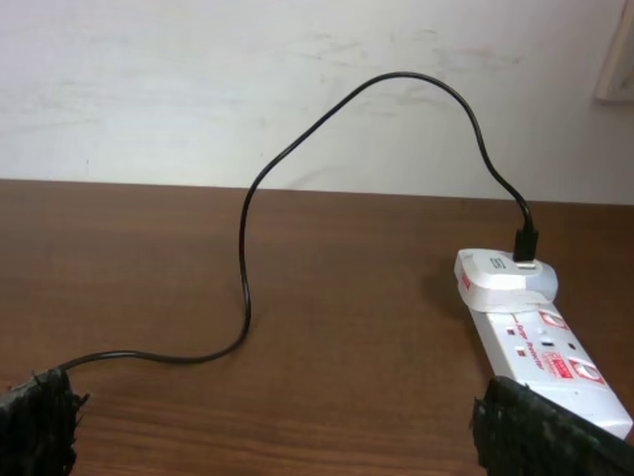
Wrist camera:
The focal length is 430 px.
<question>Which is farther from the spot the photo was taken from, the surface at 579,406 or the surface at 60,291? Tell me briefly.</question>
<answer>The surface at 60,291 is further away.</answer>
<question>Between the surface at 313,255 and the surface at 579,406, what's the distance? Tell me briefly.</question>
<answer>Around 269 millimeters.</answer>
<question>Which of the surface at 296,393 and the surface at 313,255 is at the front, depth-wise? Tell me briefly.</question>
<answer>The surface at 296,393, I think.</answer>
